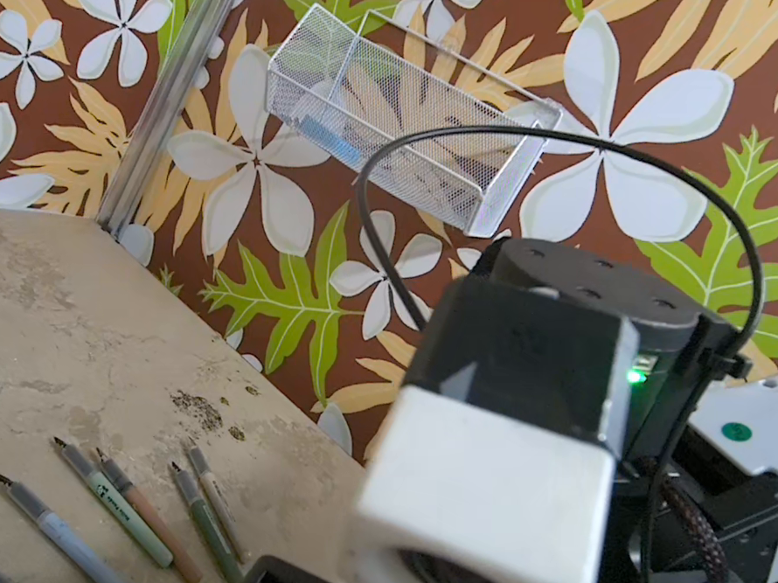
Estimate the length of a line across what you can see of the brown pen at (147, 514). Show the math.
True size: about 11.9 cm
Edge pixels: (99, 449), (198, 581)
Apparent size = sqrt((198 - 99)^2 + (581 - 449)^2) = 165 px
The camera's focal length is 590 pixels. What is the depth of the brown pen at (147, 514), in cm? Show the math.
Depth = focal length * true size / apparent size = 590 * 11.9 / 165 = 42.6 cm
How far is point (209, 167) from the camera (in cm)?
81.4
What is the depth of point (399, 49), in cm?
68.8
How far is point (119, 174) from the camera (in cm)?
83.3
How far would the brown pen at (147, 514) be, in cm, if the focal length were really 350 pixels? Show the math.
Depth = focal length * true size / apparent size = 350 * 11.9 / 165 = 25.2 cm
